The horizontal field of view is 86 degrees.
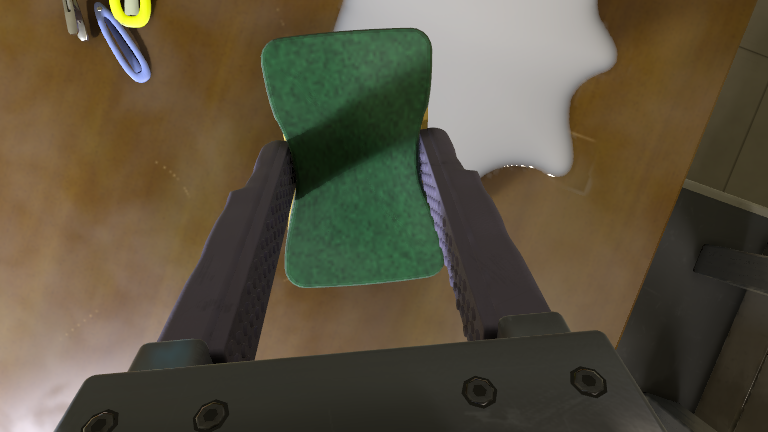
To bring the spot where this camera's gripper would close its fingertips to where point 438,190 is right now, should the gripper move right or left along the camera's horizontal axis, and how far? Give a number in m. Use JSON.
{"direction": "right", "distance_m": 0.027}

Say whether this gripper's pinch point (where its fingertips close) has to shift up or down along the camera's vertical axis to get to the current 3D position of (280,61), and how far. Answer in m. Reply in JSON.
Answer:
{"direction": "up", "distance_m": 0.031}

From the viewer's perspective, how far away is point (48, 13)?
0.641 ft

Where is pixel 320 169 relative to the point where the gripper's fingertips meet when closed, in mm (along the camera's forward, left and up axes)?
(-11, 13, -8)

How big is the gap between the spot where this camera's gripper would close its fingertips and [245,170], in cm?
6.9

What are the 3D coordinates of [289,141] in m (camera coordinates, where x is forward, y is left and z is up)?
(0.152, 0.035, 0.028)

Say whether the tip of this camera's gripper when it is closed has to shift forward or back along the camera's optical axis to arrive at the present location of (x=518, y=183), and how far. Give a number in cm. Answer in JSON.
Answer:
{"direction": "forward", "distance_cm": 4.2}

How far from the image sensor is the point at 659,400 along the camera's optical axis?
0.758m

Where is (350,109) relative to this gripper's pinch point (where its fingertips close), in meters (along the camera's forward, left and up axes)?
(-0.012, 0.001, 0.015)

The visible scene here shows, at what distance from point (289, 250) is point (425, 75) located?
0.083m

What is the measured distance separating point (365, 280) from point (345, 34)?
0.305 ft

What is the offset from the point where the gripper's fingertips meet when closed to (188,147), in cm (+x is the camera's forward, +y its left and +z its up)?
(3.7, 8.5, 0.9)

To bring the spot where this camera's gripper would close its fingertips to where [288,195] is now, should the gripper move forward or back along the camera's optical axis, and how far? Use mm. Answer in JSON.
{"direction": "back", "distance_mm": 21}

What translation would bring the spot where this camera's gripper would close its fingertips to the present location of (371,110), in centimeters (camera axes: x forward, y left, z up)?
(-1.2, -0.6, 1.4)

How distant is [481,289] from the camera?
3.44 inches

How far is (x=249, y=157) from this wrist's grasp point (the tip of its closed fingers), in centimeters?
6.7

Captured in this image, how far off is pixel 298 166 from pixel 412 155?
4.3 centimetres

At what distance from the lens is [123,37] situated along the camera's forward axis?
0.637 ft

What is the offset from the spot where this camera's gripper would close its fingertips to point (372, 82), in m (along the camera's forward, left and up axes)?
(-0.013, -0.007, 0.024)

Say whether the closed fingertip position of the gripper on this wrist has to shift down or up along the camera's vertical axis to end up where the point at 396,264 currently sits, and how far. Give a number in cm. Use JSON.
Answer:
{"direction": "down", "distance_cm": 4.4}
